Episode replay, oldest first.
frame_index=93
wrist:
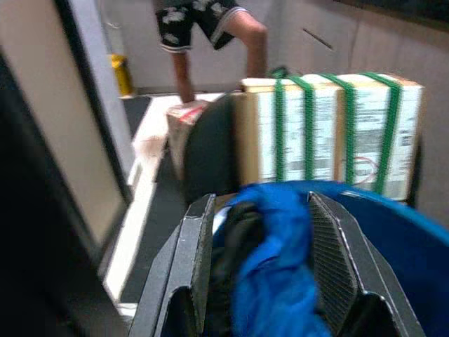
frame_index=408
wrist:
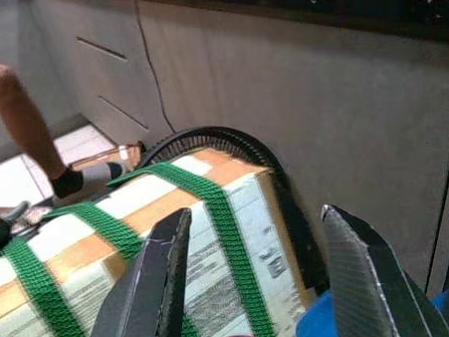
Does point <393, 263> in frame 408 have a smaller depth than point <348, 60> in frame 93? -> Yep
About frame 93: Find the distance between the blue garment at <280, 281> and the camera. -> 301 mm
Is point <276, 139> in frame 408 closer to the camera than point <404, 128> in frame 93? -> Nope
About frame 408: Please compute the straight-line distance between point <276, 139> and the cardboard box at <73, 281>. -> 506 mm
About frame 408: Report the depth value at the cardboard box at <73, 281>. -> 233 mm
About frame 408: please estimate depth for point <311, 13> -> 505 mm
